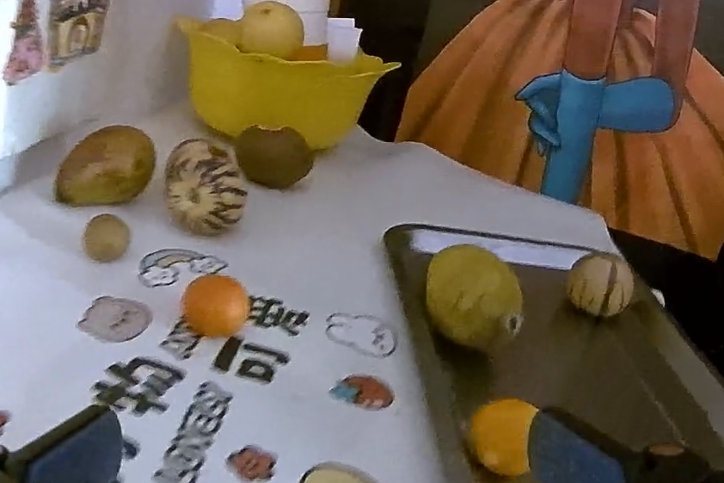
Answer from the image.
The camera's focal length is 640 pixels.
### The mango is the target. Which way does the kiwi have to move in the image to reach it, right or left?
left

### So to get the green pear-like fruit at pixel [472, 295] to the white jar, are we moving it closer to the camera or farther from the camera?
farther

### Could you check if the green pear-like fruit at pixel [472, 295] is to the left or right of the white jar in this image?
right

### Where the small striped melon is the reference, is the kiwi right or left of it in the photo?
left

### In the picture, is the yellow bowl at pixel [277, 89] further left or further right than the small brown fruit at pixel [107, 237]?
right

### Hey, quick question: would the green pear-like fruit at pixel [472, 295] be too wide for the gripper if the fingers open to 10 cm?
nope

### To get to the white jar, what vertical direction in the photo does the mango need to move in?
up

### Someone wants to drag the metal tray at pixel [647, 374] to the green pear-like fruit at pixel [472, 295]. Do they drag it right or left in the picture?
left

